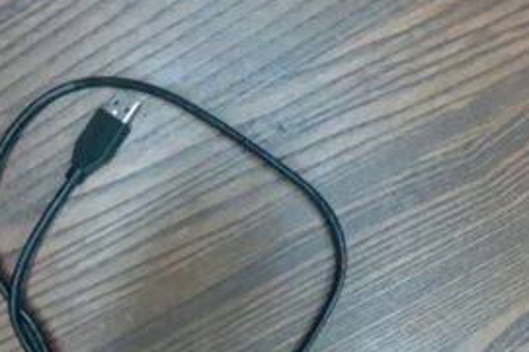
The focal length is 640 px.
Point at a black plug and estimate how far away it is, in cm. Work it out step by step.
Pixel: (108, 128)
Edges: (78, 173), (122, 106)
Apparent size = √((122 − 78)² + (173 − 106)²) = 80 px
Physical size ≈ 3.7 cm
Distance = focal length × physical size / apparent size = 640 × 3.7 / 80 = 29.6 cm
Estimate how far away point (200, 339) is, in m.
0.313
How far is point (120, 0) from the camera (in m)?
0.300
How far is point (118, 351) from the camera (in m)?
0.307
